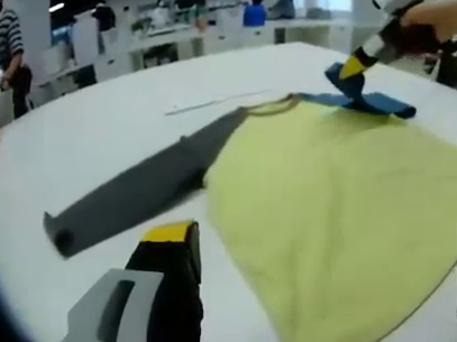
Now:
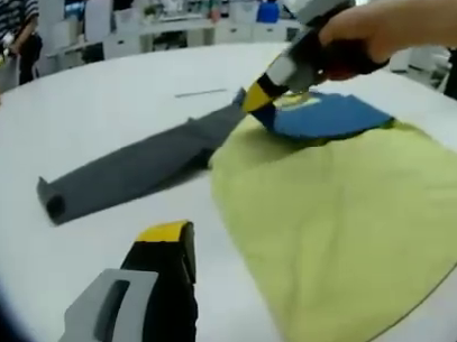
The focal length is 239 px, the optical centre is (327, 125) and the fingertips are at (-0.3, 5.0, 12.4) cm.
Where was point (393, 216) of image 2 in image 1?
[391, 216]
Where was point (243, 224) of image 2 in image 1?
[241, 238]
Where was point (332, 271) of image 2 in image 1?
[333, 275]
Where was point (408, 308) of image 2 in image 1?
[411, 309]
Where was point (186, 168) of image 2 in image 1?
[181, 191]
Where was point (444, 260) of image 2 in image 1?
[444, 257]
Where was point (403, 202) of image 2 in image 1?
[400, 200]
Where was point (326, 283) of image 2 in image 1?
[327, 287]
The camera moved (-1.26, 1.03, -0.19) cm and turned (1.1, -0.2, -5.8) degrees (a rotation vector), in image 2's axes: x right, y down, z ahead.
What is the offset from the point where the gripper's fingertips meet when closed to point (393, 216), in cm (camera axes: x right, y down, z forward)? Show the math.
Same point in image 1: (391, 216)
Lens distortion: too large to triangulate
Depth by eye ≈ 23.3 cm
Right of the camera ≈ 7.0 cm
Down from the camera ≈ 9.7 cm
From the fingertips = (right, down, depth) - fingertips = (7.0, 9.7, 23.3) - (-0.3, 5.0, 12.4) = (7.3, 4.7, 10.9) cm
Between the fingers? no
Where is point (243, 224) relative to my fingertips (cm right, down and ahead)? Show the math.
Same point in image 1: (241, 238)
Lens distortion: too large to triangulate
Depth by eye ≈ 20.1 cm
Right of the camera ≈ -8.0 cm
Down from the camera ≈ 9.4 cm
From the fingertips = (right, down, depth) - fingertips = (-8.0, 9.4, 20.1) - (-0.3, 5.0, 12.4) = (-7.7, 4.4, 7.7) cm
Between the fingers? no
